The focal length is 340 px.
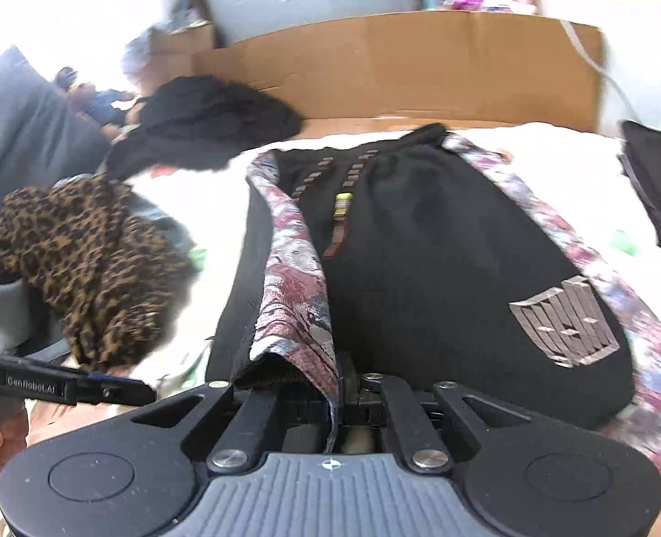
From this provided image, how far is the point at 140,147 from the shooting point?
0.59 m

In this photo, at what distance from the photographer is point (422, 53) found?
510 millimetres

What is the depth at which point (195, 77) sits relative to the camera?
2.151 feet

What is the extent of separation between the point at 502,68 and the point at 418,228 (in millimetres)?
387

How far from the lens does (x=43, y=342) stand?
1.181 ft

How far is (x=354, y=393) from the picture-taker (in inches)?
3.89

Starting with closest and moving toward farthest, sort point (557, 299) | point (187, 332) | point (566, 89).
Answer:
1. point (557, 299)
2. point (187, 332)
3. point (566, 89)

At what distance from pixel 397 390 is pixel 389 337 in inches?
6.99

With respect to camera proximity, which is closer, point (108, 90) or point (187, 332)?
point (187, 332)

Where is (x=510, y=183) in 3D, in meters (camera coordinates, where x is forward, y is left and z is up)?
(0.361, -0.217, 0.105)

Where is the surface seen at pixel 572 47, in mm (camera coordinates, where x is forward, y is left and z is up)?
(360, -396, 368)

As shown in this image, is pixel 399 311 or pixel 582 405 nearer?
pixel 582 405

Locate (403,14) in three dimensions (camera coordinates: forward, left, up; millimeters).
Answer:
(467, -127, 449)

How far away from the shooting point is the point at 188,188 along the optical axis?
537 mm

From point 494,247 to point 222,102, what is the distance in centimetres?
62.8

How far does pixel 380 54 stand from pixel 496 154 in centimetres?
31.7

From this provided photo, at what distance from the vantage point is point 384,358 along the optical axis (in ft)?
0.82

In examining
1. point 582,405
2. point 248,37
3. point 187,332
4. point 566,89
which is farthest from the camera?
point 248,37

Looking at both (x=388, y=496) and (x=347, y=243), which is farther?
(x=347, y=243)

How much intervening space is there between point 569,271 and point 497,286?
80mm

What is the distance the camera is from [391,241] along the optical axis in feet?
1.14

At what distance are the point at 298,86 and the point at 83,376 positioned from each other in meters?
0.69

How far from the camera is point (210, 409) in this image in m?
0.07
